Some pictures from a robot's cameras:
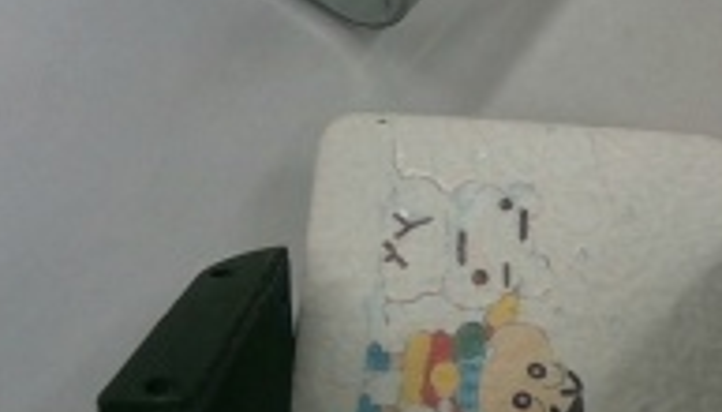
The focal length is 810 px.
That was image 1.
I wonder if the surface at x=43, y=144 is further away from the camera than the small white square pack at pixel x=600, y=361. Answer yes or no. Yes
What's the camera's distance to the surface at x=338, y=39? 0.142 m
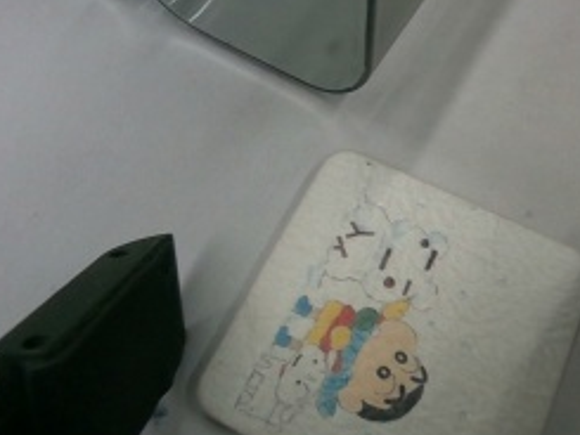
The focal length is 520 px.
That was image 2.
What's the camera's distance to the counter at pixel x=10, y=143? 0.126 m
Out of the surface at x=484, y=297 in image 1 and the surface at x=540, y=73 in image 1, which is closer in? The surface at x=484, y=297 in image 1
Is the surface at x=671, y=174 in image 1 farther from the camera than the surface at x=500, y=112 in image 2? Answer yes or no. No
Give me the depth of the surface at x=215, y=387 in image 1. 0.069 m
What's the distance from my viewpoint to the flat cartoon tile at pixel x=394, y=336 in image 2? 0.094 m
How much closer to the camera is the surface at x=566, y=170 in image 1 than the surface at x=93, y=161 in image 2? 0.029 m
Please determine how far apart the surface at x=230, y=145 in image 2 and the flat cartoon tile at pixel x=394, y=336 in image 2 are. 0.056 m
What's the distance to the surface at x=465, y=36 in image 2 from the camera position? 0.123 m
